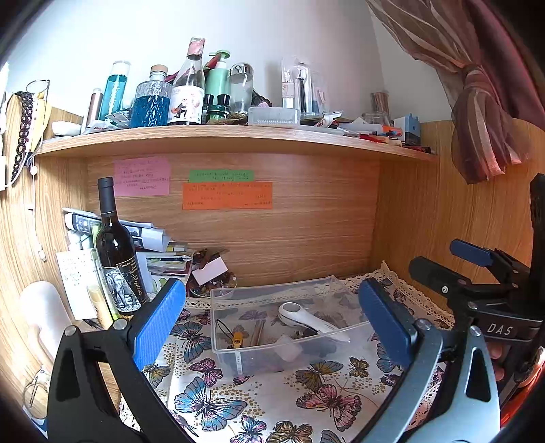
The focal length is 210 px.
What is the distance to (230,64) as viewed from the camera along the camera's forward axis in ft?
1.307

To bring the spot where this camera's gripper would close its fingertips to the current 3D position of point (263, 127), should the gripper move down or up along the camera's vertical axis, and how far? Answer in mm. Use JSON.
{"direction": "up", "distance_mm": 148}

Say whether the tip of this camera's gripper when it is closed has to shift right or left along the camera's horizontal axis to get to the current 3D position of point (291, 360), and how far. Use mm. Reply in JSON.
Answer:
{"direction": "right", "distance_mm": 27}

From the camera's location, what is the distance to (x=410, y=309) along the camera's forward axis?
38.1 centimetres

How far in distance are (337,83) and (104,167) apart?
63.5cm

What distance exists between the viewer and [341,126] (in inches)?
13.40

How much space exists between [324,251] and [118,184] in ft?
1.813

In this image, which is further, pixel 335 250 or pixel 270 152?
pixel 335 250

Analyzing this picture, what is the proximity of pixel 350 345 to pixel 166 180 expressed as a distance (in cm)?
48.5

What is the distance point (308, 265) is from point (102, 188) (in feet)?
1.651

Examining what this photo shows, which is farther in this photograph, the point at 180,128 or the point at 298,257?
the point at 298,257

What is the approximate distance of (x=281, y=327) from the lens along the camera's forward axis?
0.363 metres

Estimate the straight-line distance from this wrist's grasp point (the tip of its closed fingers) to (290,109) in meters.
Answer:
0.190

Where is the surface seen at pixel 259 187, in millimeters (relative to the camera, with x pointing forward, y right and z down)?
(472, -30, -76)

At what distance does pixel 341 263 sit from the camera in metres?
0.580

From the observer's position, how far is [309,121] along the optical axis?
0.324m

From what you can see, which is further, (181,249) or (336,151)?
(181,249)

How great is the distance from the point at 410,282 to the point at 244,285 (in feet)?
1.396

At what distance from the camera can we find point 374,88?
1.633ft

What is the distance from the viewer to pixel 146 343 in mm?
63

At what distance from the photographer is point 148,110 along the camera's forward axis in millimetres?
224

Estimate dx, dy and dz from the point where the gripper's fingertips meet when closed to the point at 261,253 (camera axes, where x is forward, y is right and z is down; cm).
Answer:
(38.1, -2.6, 4.7)

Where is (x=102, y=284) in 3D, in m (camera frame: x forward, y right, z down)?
(0.277, -0.313, 0.118)

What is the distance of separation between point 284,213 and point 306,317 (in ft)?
0.815

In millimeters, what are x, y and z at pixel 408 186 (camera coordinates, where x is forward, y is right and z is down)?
(432, 335, -83)

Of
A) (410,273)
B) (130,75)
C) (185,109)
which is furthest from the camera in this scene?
(130,75)

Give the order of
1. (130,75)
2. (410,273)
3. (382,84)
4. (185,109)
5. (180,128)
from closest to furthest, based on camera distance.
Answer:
(410,273) → (180,128) → (185,109) → (130,75) → (382,84)
